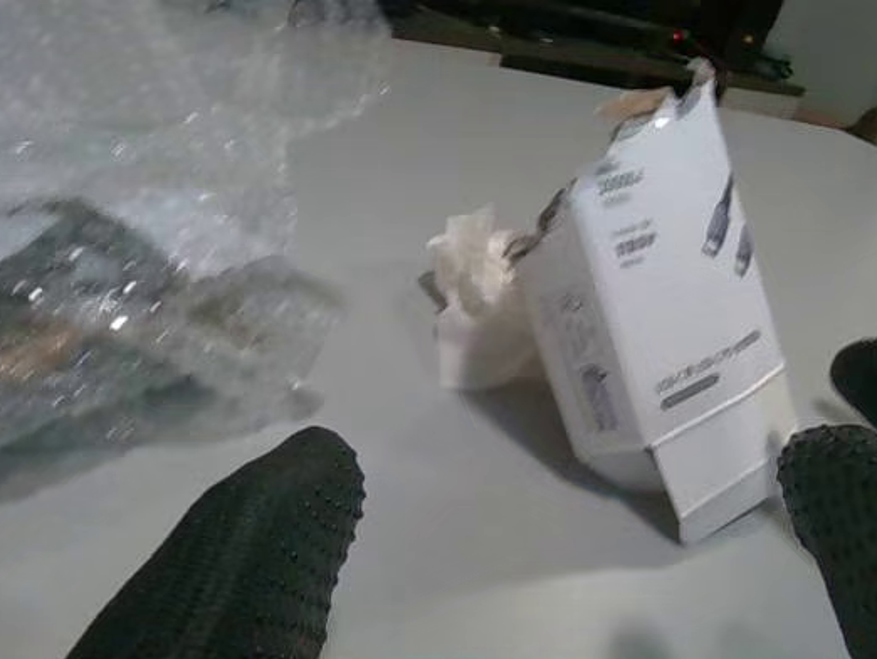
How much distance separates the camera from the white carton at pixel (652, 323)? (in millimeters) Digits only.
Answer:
175
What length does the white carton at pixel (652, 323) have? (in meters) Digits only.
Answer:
0.103
